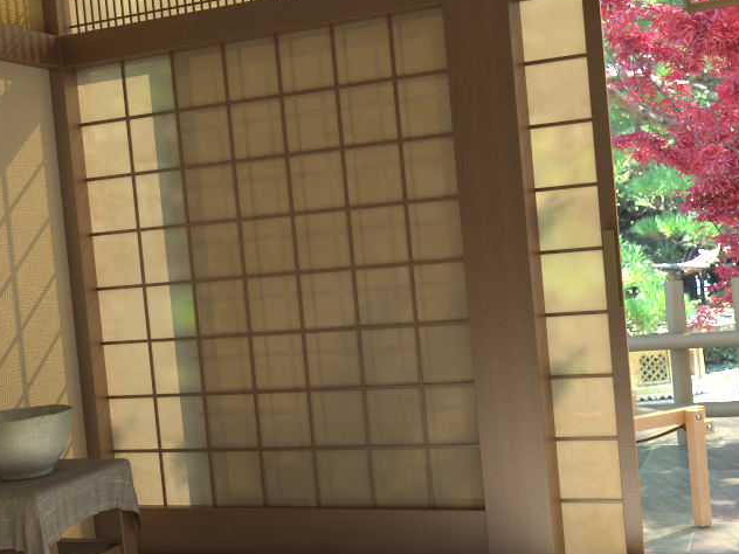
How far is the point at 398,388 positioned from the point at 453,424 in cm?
27

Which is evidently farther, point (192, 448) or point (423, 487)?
point (192, 448)

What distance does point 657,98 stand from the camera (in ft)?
31.9

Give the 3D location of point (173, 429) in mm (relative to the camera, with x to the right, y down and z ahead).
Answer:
(-878, 685, 4674)

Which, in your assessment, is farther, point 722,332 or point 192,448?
point 722,332

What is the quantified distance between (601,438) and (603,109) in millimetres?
1288

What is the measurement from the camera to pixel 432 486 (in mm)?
4226

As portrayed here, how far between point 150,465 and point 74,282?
90 cm

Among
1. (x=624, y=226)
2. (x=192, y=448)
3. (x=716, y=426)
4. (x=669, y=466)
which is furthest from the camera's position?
(x=624, y=226)

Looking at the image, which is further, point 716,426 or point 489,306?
point 716,426

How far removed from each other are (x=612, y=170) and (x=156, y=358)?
7.11ft

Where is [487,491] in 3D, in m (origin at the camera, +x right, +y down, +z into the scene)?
(0.46, 0.84, 4.05)

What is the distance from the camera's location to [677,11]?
6031 millimetres

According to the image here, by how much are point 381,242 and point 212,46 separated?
114 cm

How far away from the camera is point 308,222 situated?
4.37 meters

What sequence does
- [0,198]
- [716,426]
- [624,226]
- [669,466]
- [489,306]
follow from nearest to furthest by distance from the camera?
[489,306], [0,198], [669,466], [716,426], [624,226]

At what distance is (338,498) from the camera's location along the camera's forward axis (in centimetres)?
439

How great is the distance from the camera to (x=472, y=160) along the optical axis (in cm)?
399

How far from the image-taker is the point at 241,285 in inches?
177

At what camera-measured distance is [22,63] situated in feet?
14.8

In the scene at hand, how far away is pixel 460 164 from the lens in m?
4.00

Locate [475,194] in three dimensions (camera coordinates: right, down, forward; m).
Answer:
(0.41, -0.32, 3.99)

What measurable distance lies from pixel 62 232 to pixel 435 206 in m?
1.73
